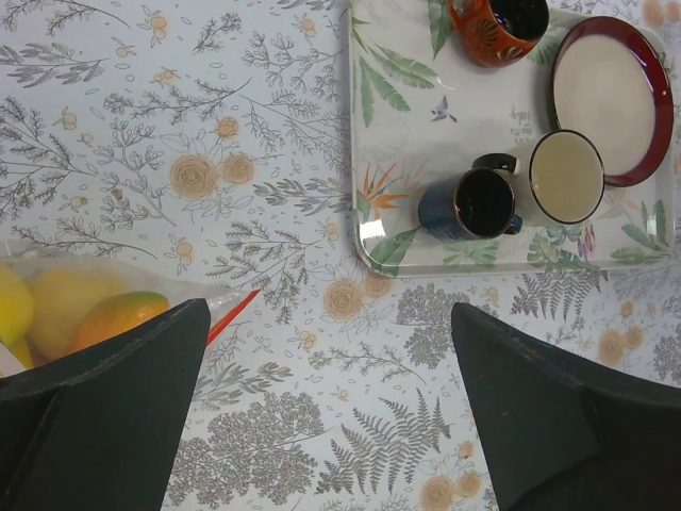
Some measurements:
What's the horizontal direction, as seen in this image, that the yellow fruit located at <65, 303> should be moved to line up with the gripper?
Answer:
right
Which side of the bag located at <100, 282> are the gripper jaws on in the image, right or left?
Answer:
right
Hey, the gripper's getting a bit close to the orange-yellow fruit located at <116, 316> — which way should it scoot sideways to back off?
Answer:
right
